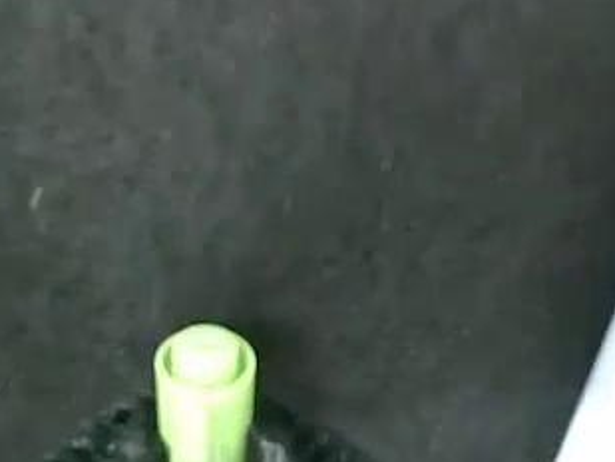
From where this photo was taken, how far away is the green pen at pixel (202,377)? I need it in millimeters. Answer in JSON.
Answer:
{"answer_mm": 111}
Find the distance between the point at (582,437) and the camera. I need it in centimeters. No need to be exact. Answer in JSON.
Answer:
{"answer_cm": 12}
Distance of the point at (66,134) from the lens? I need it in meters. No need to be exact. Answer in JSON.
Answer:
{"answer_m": 0.11}
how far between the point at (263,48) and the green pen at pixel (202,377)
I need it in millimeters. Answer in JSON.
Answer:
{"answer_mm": 40}
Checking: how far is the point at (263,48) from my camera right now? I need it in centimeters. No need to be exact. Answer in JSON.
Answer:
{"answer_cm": 10}
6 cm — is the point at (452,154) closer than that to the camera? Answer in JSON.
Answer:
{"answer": false}
